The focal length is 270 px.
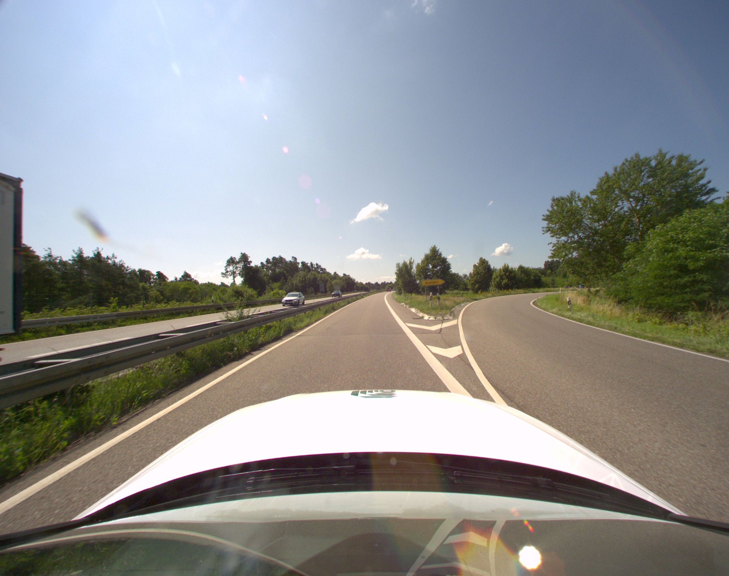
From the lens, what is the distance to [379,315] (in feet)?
52.8

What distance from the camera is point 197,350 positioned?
5.64 meters

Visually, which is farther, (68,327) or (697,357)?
(68,327)

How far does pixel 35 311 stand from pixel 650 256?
95.3 feet

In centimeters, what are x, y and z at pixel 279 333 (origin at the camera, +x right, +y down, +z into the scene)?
(-309, 162, 939)

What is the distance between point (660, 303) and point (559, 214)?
1913 cm

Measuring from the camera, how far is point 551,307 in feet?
61.1

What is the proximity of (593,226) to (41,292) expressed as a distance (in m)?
40.9

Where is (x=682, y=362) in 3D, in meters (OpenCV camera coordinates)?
(6.27, 1.51, 5.46)

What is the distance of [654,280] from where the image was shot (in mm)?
18721

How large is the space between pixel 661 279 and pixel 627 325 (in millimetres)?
14036

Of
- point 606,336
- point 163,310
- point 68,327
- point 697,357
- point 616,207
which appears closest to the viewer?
point 697,357

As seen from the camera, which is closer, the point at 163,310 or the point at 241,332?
the point at 241,332

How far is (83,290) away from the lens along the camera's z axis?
6710 millimetres

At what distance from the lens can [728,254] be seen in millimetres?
13010

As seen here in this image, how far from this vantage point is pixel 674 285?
51.9 feet

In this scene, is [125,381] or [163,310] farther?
[163,310]

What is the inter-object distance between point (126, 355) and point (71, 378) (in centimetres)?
70

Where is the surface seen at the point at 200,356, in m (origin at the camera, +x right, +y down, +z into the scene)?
(-3.53, 1.45, 5.69)

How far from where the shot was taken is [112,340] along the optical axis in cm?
1020

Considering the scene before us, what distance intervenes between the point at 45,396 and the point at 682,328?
16410mm

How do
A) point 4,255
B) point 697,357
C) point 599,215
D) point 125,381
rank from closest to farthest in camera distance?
1. point 125,381
2. point 4,255
3. point 697,357
4. point 599,215

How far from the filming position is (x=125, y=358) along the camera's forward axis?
12.8 feet
